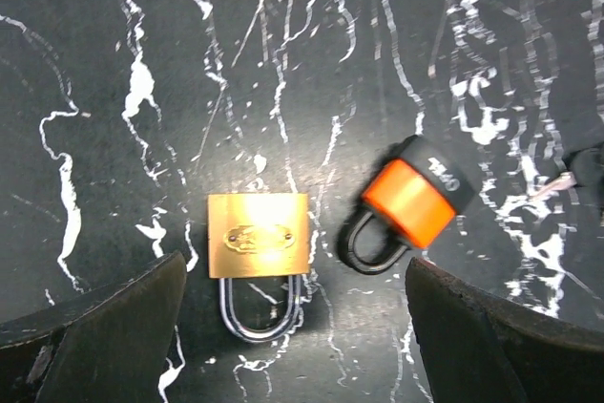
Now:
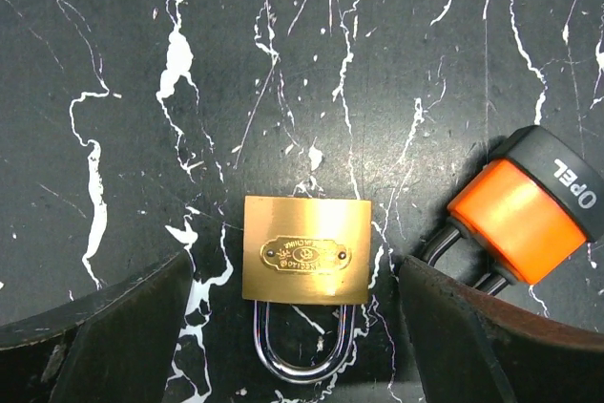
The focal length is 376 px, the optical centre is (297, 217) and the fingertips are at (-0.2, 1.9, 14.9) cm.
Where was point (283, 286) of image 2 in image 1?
[244, 264]
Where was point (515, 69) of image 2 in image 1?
[402, 95]
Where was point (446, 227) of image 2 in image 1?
[361, 211]
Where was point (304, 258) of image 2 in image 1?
[259, 240]
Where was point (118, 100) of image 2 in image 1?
[87, 119]
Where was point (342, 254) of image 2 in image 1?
[288, 235]
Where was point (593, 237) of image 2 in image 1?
[459, 212]
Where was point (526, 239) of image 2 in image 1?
[419, 216]
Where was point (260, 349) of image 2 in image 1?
[227, 319]
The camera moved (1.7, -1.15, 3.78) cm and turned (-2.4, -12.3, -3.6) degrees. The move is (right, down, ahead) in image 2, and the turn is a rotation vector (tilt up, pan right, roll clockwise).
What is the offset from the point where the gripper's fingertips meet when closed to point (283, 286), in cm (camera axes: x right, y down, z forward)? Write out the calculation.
Same point in image 1: (244, 264)
Lens distortion: small
With the camera's turn undone = (244, 264) rotated by (2.4, 12.3, 3.6) degrees = (323, 247)
Disparity in x = 323 - 283 = 40 px
Pixels from centre = 323 - 297 = 26 px
Depth = (focal length * move right - pixels from centre * move ahead) / disparity = (376 * 1.7 - 26 * 3.78) / 40 = (639.2 - 98.28) / 40 = 540.92 / 40 = 13.5 cm
Right of the camera = (x - centre x) * depth / focal length = (283 - 297) * 13.5 / 376 = -0.5 cm
Down from the camera = (y - centre y) * depth / focal length = (286 - 217) * 13.5 / 376 = 2.5 cm
Offset = (right, down, depth) - fingertips = (-0.5, 2.5, 13.5) - (-0.2, 1.9, 14.9) = (-0.3, 0.6, -1.4) cm
Is that point where the fingertips would close? yes
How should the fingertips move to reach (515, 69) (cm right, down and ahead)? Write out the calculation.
Same point in image 1: (402, 95)
Lens distortion: small
With the camera's turn undone = (402, 95) rotated by (2.4, 12.3, 3.6) degrees = (508, 75)
Disparity in x = 508 - 515 = -7 px, too small to triangulate
Estimated depth: about 15.0 cm
Right of the camera: about 8.9 cm
Down from the camera: about -6.0 cm
Offset = (right, down, depth) - fingertips = (8.9, -6.0, 15.0) - (-0.2, 1.9, 14.9) = (9.1, -7.9, 0.1) cm
Is that point where the fingertips would close? no
